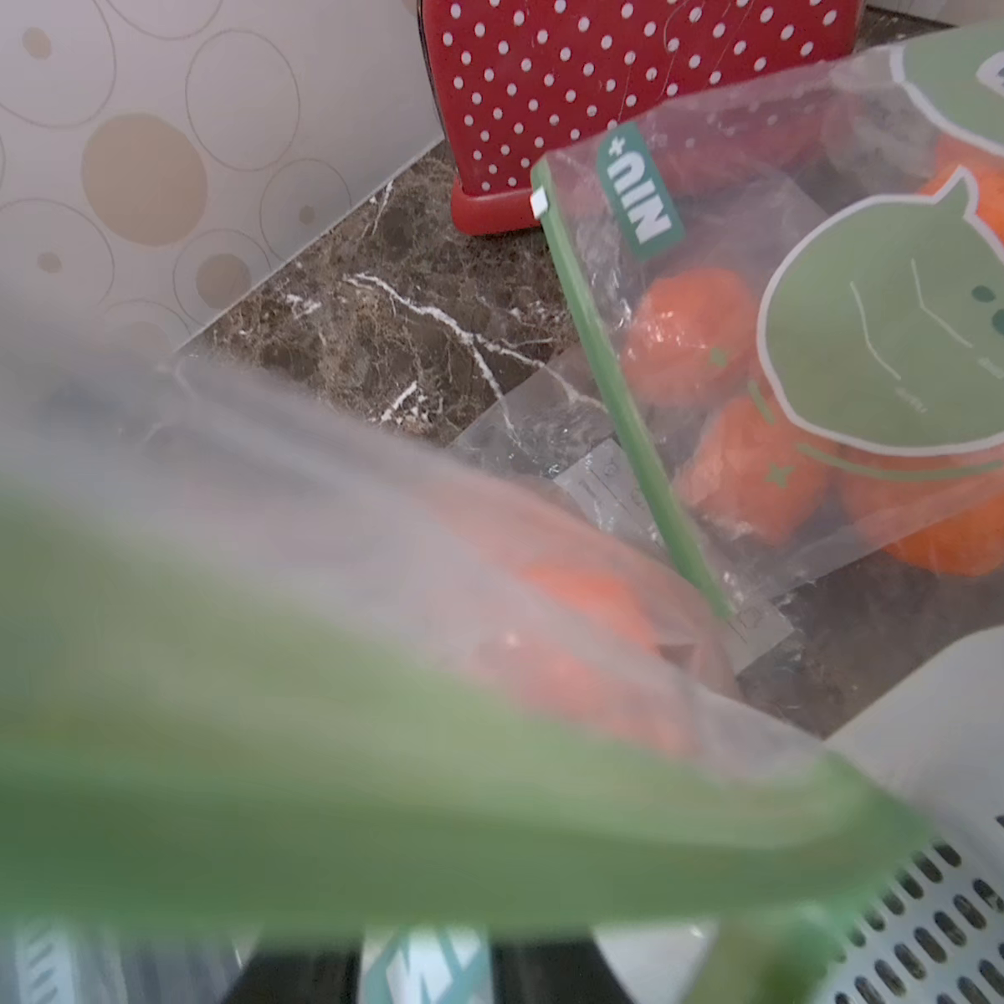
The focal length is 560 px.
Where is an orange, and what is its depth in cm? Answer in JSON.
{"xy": [690, 336], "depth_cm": 27.1}
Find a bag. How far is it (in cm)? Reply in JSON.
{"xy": [891, 263], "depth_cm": 23.7}
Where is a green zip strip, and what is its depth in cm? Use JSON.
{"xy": [679, 535], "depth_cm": 25.2}
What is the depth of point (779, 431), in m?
0.24
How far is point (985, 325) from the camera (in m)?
0.22
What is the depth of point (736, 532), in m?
0.24
